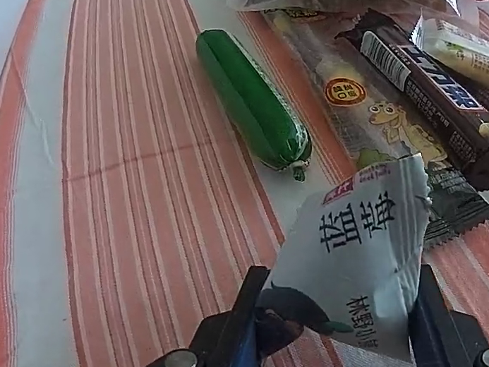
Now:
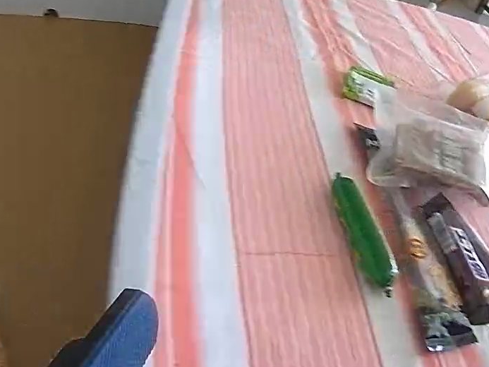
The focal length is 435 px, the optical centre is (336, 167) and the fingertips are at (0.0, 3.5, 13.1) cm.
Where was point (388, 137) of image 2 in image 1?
out of view
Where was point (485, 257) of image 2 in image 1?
[466, 76]
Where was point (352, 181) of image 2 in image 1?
[223, 31]
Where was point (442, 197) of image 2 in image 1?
[375, 13]
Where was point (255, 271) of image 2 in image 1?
[87, 200]
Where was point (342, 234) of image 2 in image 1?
[220, 106]
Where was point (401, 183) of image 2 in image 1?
[295, 7]
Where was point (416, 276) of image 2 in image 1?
[355, 133]
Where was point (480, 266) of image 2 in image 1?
[462, 90]
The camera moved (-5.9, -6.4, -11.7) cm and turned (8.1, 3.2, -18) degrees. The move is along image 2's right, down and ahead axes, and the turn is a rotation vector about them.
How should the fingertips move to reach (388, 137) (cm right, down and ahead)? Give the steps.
In image 1: out of view, so can't triangulate
Estimated depth ≈ 35.8 cm
Right of the camera = (x − centre x) × depth / focal length = (388 − 336) × 35.8 / 435 = 4.3 cm
Down from the camera = (y − centre y) × depth / focal length = (137 − 167) × 35.8 / 435 = -2.5 cm
Offset = (right, down, depth) − fingertips = (4.3, -2.5, 35.8) − (0.0, 3.5, 13.1) = (4.3, -6.0, 22.7) cm
Would closing now pinch that exact spot? no
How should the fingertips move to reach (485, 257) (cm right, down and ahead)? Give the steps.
In image 1: (466, 76)
Lens distortion: too large to triangulate
Estimated depth ≈ 30.5 cm
Right of the camera ≈ 11.0 cm
Down from the camera ≈ 6.7 cm
Offset = (right, down, depth) − fingertips = (11.0, 6.7, 30.5) − (0.0, 3.5, 13.1) = (11.0, 3.2, 17.4) cm
Would closing now pinch that exact spot? no
